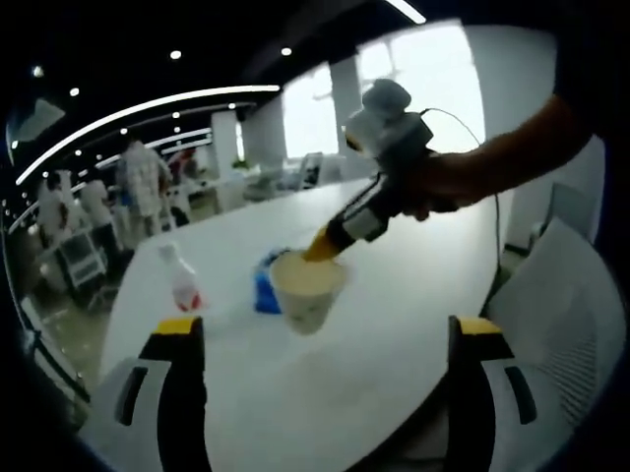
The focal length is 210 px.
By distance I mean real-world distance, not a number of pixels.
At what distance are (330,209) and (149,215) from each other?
1844mm

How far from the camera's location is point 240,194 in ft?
10.072

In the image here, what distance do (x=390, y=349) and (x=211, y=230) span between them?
32.53 inches

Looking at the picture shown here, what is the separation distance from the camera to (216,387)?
0.665 feet

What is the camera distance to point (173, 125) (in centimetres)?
415.1

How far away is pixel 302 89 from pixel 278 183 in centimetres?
219.9

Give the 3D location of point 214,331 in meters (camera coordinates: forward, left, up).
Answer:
(0.307, 0.195, -0.179)

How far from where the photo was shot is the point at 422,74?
1.719 m

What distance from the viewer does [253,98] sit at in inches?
179.05

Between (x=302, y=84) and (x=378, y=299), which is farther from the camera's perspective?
(x=302, y=84)

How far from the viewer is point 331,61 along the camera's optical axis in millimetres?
2619

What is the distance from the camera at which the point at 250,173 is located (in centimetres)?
320.5

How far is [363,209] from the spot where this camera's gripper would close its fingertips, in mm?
94

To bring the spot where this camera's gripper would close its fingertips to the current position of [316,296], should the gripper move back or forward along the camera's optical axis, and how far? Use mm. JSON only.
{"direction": "forward", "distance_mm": 67}

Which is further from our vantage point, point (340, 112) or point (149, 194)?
point (340, 112)

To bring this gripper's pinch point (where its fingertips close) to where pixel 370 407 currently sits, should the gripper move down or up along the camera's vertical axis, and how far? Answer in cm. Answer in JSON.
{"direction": "down", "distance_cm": 15.8}

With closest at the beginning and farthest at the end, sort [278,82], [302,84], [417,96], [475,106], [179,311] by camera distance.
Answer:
[179,311] < [475,106] < [417,96] < [302,84] < [278,82]

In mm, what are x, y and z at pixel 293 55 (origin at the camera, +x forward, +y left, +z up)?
(2864, 548, 3315)

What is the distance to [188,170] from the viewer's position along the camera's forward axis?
4740 mm

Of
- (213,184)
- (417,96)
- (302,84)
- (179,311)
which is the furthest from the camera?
(302,84)

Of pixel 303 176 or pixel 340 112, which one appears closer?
pixel 303 176

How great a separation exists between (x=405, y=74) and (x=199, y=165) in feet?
17.742

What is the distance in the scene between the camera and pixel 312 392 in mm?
206

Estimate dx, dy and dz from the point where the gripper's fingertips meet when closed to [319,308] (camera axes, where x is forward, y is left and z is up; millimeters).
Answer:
(77, 1, -26)

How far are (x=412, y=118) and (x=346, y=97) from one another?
3.266m

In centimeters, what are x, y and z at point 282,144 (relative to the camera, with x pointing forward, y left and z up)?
(445.6, 94.1, 201.9)

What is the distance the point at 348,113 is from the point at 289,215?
265.1 cm
